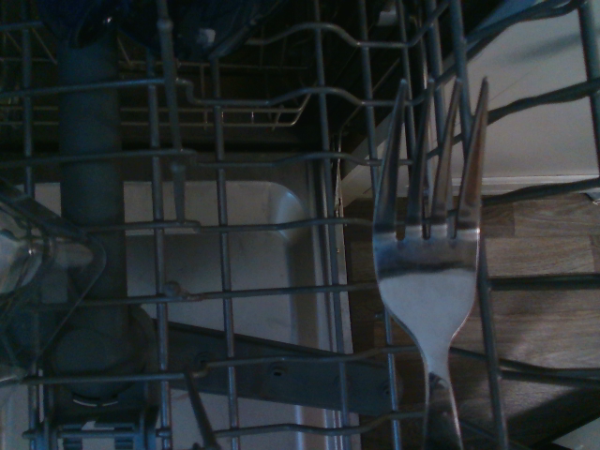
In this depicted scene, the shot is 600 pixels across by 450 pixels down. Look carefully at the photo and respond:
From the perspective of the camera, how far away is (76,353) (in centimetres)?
23.1

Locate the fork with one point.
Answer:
(429,273)

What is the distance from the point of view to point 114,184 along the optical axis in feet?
0.825

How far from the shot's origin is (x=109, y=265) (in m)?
0.240

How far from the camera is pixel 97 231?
0.237 m

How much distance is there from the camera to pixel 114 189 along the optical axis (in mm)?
251

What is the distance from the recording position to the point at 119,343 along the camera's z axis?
237mm

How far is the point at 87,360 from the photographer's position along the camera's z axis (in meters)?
0.231
